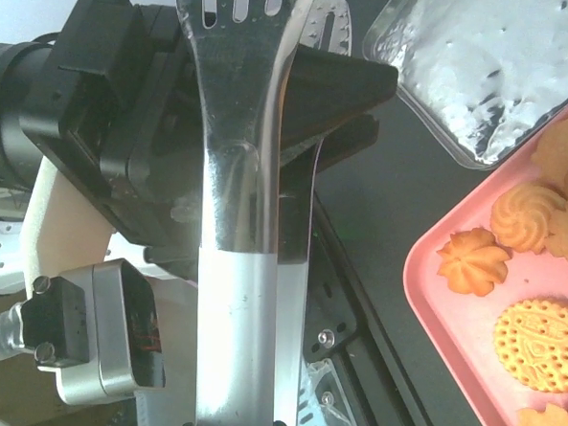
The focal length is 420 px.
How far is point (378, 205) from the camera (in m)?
0.34
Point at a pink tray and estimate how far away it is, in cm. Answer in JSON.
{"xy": [456, 316], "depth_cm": 26.6}
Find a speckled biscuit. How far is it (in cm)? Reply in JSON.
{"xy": [549, 347], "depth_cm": 21.1}
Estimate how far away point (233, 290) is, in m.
0.10
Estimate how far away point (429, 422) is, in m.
0.27
